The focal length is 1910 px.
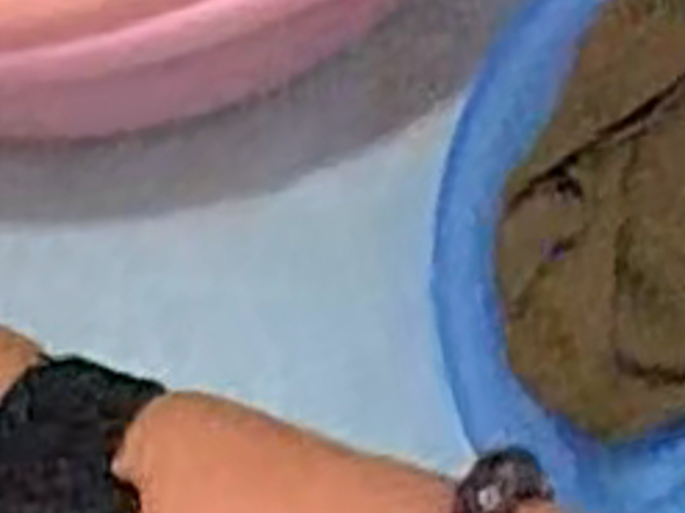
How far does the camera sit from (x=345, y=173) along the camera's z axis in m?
0.680

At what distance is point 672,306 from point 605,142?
5.2cm

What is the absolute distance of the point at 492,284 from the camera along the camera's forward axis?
0.541 meters

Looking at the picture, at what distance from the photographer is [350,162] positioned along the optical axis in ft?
2.238

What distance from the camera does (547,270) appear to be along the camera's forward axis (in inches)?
21.36

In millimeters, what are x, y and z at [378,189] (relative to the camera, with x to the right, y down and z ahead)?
(13, -24, 682)

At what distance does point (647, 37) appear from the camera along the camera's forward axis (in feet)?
1.910

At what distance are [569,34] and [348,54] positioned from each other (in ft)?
0.424

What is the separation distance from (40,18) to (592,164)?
0.530 ft

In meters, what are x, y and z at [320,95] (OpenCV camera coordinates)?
(-0.008, -0.058, 0.698)

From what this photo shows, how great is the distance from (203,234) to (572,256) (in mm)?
183

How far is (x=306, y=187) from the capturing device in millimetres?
681

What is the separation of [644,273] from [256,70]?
180 millimetres

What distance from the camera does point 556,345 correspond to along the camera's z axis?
1.787 feet

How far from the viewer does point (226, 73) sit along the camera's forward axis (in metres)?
0.657

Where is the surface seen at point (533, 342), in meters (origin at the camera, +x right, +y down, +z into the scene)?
(0.054, 0.024, 0.541)

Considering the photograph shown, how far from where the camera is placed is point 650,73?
1.887 feet

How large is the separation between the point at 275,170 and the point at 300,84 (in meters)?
0.034
